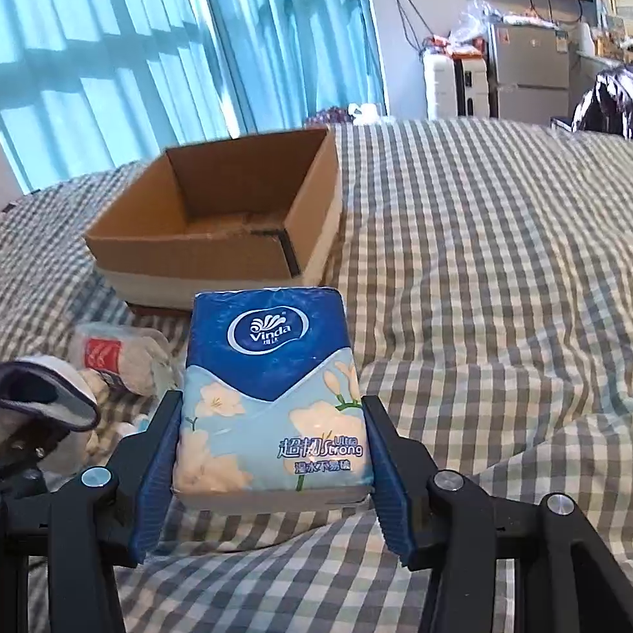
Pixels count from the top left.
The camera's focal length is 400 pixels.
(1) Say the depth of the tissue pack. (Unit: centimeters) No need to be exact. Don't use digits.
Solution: ten centimetres
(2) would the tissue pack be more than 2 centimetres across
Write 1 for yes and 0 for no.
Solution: 1
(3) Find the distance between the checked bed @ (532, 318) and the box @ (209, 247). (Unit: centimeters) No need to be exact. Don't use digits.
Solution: twenty-seven centimetres
